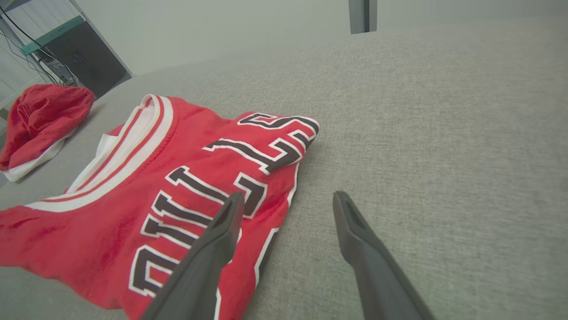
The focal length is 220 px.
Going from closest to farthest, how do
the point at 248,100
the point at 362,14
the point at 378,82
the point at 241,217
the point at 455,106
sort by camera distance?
the point at 241,217 < the point at 455,106 < the point at 378,82 < the point at 248,100 < the point at 362,14

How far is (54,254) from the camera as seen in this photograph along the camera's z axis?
13.9cm

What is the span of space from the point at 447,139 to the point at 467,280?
0.09 metres

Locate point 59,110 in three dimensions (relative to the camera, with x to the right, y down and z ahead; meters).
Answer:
(-0.371, -0.112, 0.347)

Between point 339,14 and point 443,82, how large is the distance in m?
0.52

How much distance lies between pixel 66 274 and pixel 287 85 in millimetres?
239

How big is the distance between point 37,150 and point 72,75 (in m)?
1.80

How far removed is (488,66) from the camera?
17.3 cm

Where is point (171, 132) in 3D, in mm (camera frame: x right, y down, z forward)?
(-93, -37, 182)

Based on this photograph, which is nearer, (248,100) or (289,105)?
(289,105)

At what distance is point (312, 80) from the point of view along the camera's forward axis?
23.0cm

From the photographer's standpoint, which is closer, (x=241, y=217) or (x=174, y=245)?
(x=241, y=217)

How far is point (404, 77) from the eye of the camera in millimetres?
191

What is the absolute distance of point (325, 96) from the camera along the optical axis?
20.4 cm

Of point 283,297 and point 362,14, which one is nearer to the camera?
point 283,297

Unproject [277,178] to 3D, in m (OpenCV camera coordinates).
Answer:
(-0.004, 0.000, 0.131)

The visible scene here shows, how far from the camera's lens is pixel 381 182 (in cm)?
13.5

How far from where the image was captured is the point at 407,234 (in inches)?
4.49

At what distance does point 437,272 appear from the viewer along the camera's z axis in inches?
4.01

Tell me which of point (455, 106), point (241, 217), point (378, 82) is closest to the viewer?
point (241, 217)

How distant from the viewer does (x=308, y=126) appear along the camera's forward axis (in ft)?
0.47

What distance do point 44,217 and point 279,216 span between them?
0.17m

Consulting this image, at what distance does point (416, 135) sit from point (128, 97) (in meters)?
0.47
